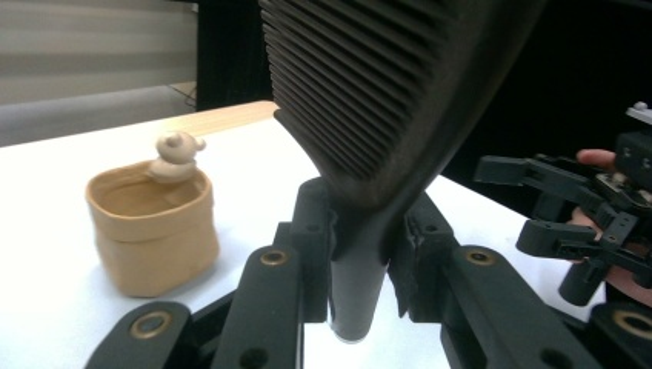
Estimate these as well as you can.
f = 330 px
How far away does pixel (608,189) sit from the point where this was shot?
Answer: About 246 mm
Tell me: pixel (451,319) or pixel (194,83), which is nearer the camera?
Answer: Pixel (451,319)
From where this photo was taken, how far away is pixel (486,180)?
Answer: About 301 mm
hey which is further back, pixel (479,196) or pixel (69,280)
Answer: Pixel (479,196)
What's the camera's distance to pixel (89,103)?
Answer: About 1404 mm
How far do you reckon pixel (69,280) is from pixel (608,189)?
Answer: About 397 mm
